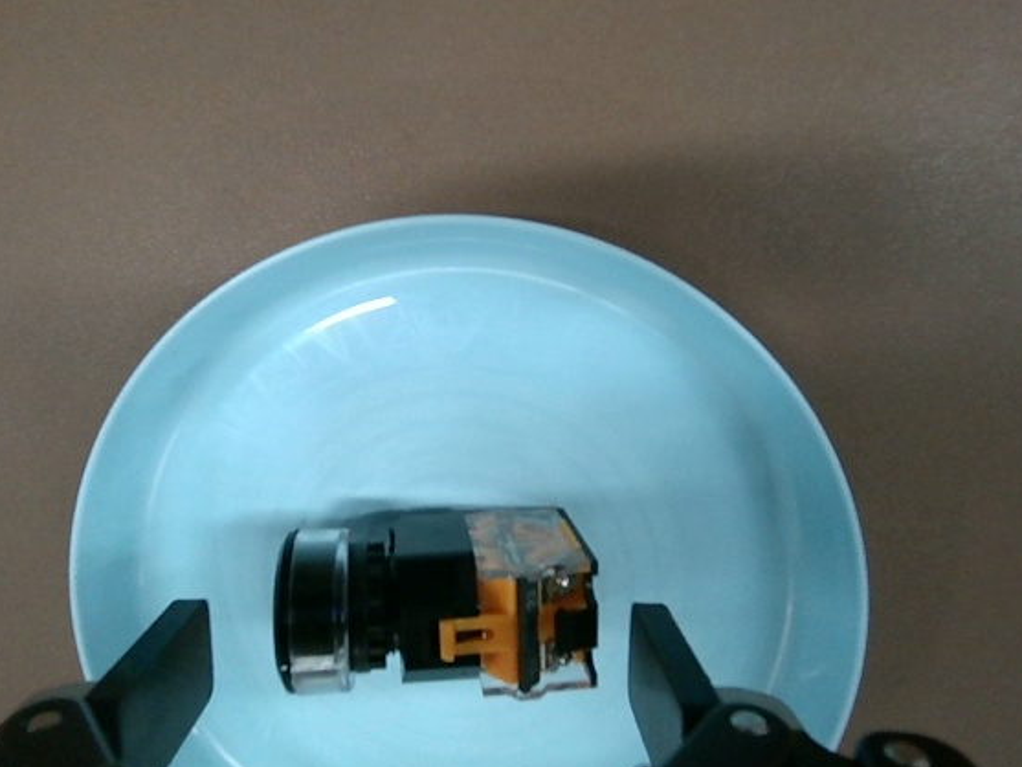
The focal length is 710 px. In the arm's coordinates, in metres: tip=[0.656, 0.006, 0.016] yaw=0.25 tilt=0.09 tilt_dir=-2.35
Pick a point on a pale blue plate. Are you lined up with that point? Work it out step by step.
Pale blue plate: at (477, 347)
Going straight down, the gripper lands at: (419, 641)
Gap right in the image ≈ 0.014 m
Gap up in the image ≈ 0.068 m
Image right, in the arm's axes = (cos(yaw), sin(yaw)) = (cos(0.25), sin(0.25)) = (0.969, 0.247)
Image up, in the arm's axes = (-sin(yaw), cos(yaw)) = (-0.247, 0.969)
Move = gap right * image right + gap up * image up = 0.014 * (0.969, 0.247) + 0.068 * (-0.247, 0.969) = (-0.003, 0.069) m
Target = tip + move = (0.656, 0.006) + (-0.003, 0.069) = (0.653, 0.075) m
Distance to move = sqrt((-0.003)^2 + 0.069^2) = 0.069 m
Lined up (within 0.02 m)? 0.069 >= 0.02, so no
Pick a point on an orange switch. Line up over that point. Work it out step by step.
Orange switch: at (443, 600)
Going straight down, the gripper lands at: (419, 641)
Gap right in the image ≈ 0.008 m
Gap up in the image ≈ 0.018 m
Image right, in the arm's axes = (cos(yaw), sin(yaw)) = (cos(0.25), sin(0.25)) = (0.969, 0.247)
Image up, in the arm's axes = (-sin(yaw), cos(yaw)) = (-0.247, 0.969)
Move = gap right * image right + gap up * image up = 0.008 * (0.969, 0.247) + 0.018 * (-0.247, 0.969) = (0.003, 0.019) m
Target = tip + move = (0.656, 0.006) + (0.003, 0.019) = (0.659, 0.025) m
Distance to move = sqrt(0.003^2 + 0.019^2) = 0.019 m
Already lined up (within 0.02 m)? 0.019 < 0.02, so yes
